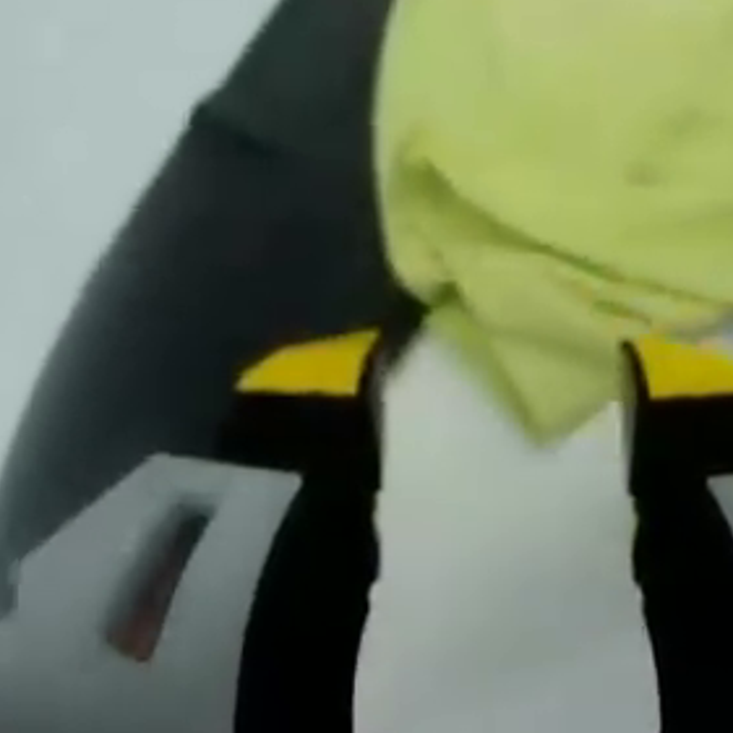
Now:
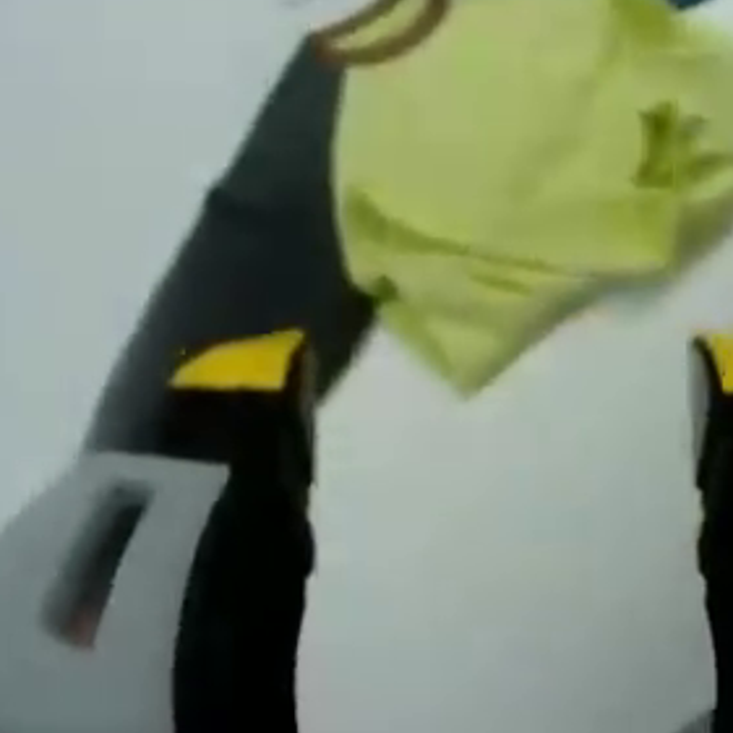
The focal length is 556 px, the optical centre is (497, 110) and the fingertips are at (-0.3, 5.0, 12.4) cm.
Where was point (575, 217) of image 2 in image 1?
[707, 224]
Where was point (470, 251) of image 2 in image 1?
[561, 250]
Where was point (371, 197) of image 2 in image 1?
[429, 151]
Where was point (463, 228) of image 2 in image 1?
[554, 216]
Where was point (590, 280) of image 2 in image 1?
[721, 313]
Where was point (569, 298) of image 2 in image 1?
[685, 333]
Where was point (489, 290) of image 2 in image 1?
[580, 308]
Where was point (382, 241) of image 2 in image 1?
[440, 218]
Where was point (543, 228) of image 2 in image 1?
[664, 233]
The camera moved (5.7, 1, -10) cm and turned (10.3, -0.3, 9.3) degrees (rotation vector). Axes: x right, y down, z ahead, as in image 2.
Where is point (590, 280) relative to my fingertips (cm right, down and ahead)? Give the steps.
In image 1: (721, 313)
Lens distortion: too large to triangulate
Estimated depth ~ 29.1 cm
Right of the camera ~ 5.1 cm
Down from the camera ~ 9.3 cm
Offset = (right, down, depth) - fingertips = (5.1, 9.3, 29.1) - (-0.3, 5.0, 12.4) = (5.4, 4.3, 16.7) cm
Between the fingers? no
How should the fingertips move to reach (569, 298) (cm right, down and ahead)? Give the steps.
In image 1: (685, 333)
Lens distortion: too large to triangulate
Estimated depth ~ 29.0 cm
Right of the camera ~ 4.0 cm
Down from the camera ~ 10.3 cm
Offset = (right, down, depth) - fingertips = (4.0, 10.3, 29.0) - (-0.3, 5.0, 12.4) = (4.3, 5.3, 16.6) cm
Between the fingers? no
